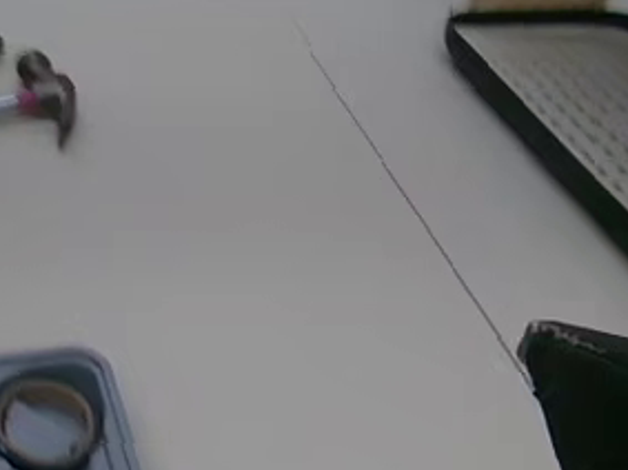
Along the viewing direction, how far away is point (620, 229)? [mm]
483
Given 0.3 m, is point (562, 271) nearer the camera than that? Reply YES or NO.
NO
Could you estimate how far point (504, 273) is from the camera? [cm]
45.7
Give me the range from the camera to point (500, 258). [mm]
467
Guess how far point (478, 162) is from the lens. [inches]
20.9
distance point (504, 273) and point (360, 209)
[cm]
7.9
